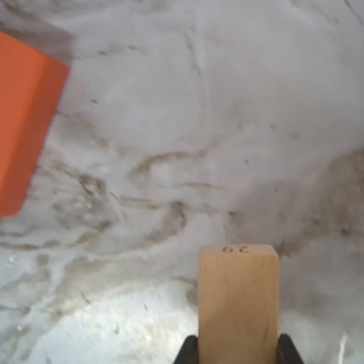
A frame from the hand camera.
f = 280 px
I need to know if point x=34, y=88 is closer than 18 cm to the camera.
yes

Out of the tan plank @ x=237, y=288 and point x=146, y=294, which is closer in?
the tan plank @ x=237, y=288

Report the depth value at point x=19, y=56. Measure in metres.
0.110 m

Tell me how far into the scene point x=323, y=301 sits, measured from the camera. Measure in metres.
0.107 m

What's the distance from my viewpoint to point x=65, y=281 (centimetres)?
13.0 cm

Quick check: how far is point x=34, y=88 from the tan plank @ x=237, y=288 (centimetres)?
9.4 cm

